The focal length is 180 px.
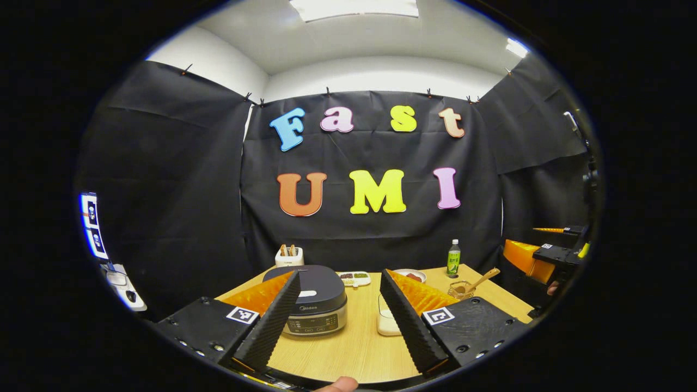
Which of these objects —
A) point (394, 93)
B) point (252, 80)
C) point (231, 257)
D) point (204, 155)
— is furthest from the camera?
point (252, 80)

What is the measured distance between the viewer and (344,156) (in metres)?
1.06

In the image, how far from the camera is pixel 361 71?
1478mm

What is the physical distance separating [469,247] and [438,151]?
76.7 centimetres

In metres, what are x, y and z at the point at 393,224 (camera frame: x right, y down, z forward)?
(0.281, 0.186, 1.001)

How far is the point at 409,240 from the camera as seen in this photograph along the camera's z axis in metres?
0.98

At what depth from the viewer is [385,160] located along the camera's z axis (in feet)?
3.46

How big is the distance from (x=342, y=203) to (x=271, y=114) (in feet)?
3.10

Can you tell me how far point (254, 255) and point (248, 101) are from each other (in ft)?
4.27

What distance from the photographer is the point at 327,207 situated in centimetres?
103.1

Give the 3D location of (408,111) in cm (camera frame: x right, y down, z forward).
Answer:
(44.2, -69.5, 104.8)

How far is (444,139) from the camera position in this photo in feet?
3.27

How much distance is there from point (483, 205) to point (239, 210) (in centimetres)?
162.0

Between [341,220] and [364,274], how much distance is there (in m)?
0.39

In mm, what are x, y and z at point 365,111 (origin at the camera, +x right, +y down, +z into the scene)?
(134, -676, 1072)

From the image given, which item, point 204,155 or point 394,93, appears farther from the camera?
point 394,93

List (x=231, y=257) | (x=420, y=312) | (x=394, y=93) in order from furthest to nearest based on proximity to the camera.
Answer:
1. (x=394, y=93)
2. (x=231, y=257)
3. (x=420, y=312)

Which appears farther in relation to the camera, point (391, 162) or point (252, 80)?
point (252, 80)

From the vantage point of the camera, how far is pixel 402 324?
0.254 feet

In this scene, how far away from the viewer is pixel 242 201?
1.01 metres

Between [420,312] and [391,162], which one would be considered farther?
[391,162]

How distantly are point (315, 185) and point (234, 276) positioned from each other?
86.3 cm

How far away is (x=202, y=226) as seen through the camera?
2.316ft
